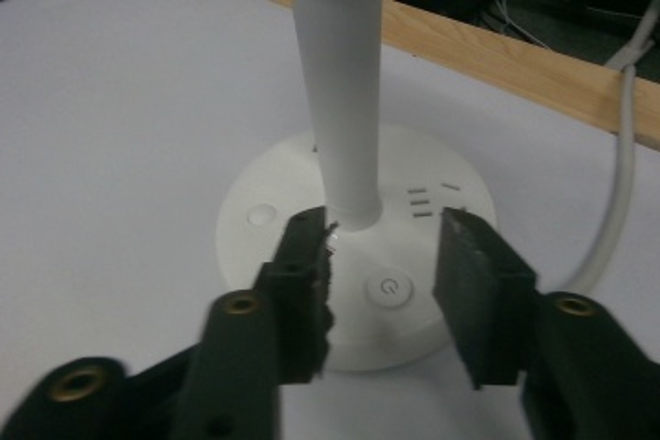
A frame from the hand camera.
(1) I want to know how far the small round button at (389, 285) is from the camera.
Solution: 14.2 cm.
(2) Can I get the width of the small round button at (389, 285)?
Solution: 1.6 cm.
